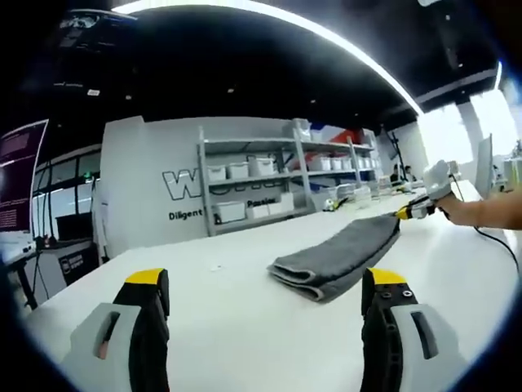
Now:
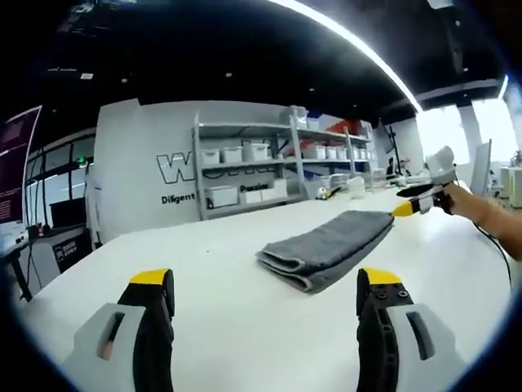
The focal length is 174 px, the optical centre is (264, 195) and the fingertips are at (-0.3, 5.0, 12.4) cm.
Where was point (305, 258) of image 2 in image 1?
[316, 269]
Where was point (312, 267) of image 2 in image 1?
[323, 278]
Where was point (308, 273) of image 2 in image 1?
[320, 283]
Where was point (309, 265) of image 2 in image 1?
[320, 276]
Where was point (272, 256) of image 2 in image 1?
[283, 268]
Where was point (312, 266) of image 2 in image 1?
[323, 277]
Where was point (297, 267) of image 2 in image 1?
[308, 278]
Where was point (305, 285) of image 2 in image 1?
[317, 295]
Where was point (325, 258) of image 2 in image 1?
[335, 268]
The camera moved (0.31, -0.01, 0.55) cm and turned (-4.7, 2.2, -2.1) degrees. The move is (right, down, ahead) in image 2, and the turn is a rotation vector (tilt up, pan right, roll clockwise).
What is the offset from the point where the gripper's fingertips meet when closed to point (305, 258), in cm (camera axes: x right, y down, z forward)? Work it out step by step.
Same point in image 1: (316, 269)
Lens distortion: small
Corrected for the turn = (316, 269) rotated by (4.7, -2.2, 2.1) degrees = (305, 254)
Disparity in y = 254 - 258 = -4 px, too small to triangulate
Estimated depth ≈ 24.0 cm
Right of the camera ≈ 6.1 cm
Down from the camera ≈ 9.3 cm
Offset = (right, down, depth) - fingertips = (6.1, 9.3, 24.0) - (-0.3, 5.0, 12.4) = (6.4, 4.3, 11.6) cm
Between the fingers? no
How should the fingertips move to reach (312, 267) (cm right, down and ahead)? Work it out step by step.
Same point in image 1: (323, 278)
Lens distortion: too large to triangulate
Estimated depth ≈ 22.0 cm
Right of the camera ≈ 6.8 cm
Down from the camera ≈ 10.0 cm
Offset = (right, down, depth) - fingertips = (6.8, 10.0, 22.0) - (-0.3, 5.0, 12.4) = (7.1, 5.0, 9.6) cm
Between the fingers? no
